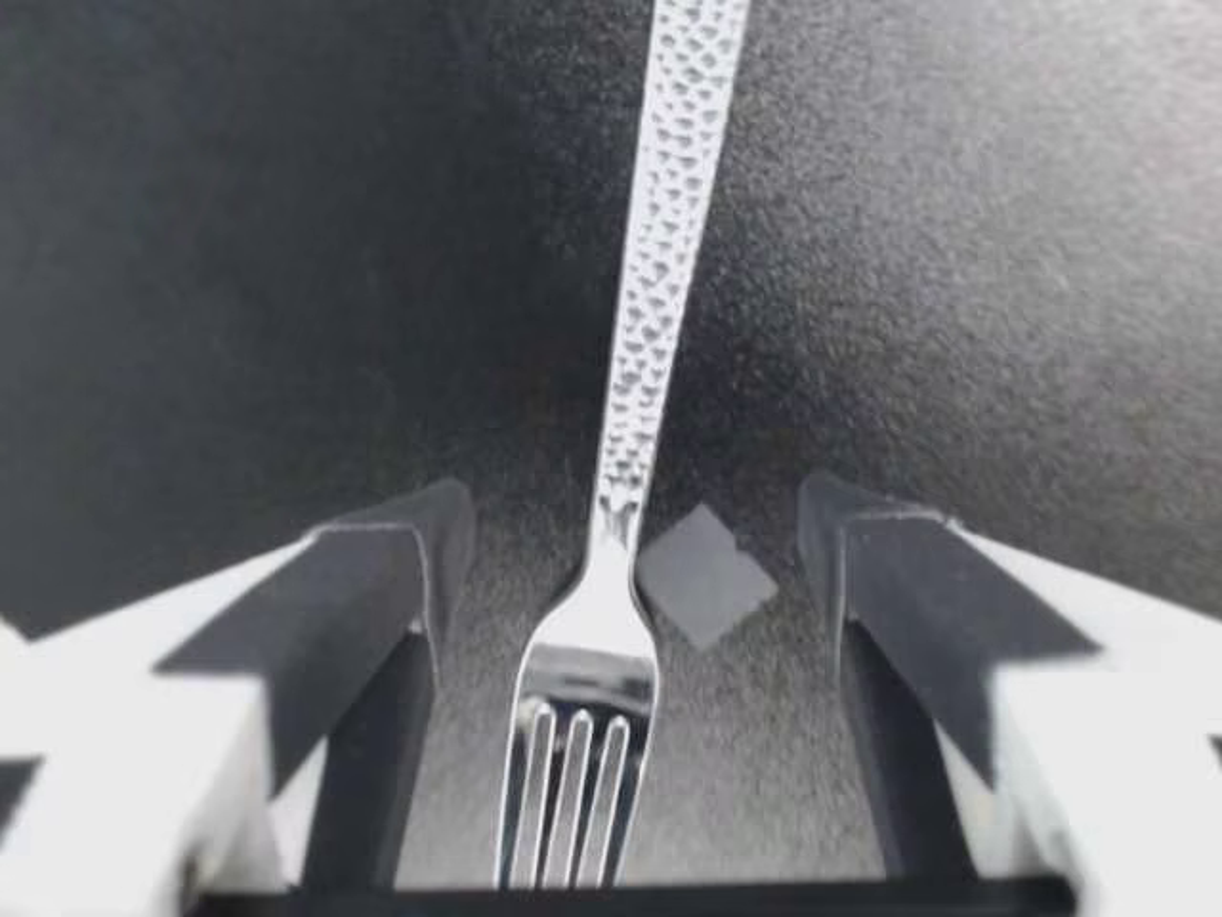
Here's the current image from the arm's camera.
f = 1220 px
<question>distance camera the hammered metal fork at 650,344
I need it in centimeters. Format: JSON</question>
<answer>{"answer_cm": 20.1}</answer>
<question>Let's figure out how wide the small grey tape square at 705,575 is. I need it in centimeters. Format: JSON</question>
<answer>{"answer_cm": 2.1}</answer>
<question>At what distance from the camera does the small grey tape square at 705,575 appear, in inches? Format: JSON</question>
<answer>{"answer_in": 8.4}</answer>
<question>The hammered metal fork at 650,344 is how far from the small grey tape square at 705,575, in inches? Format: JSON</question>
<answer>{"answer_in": 1.7}</answer>
